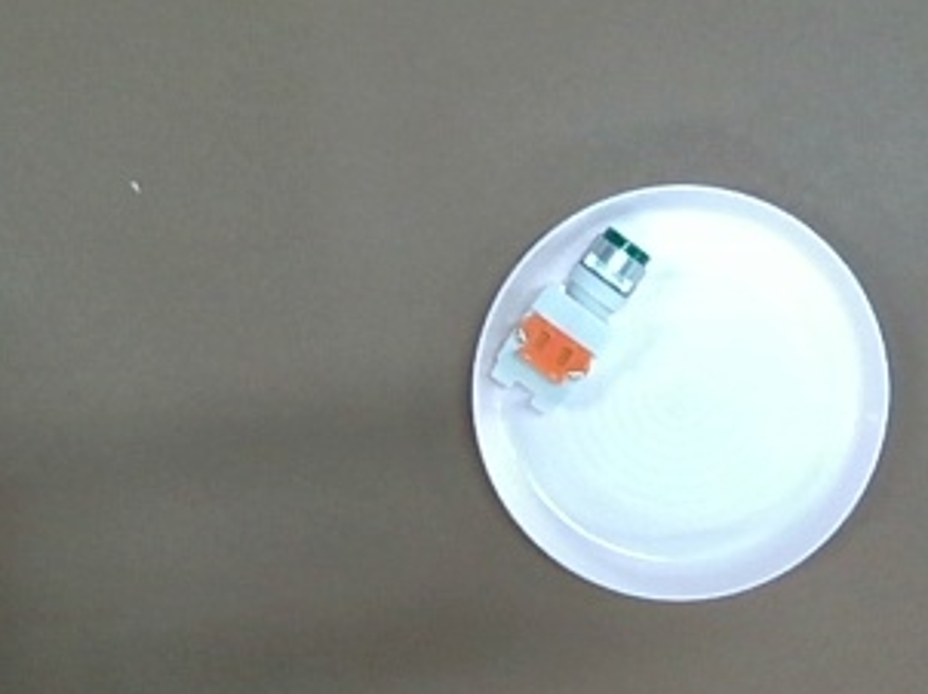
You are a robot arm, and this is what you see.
The width of the white plate seen at (717, 440) is 0.185 m.
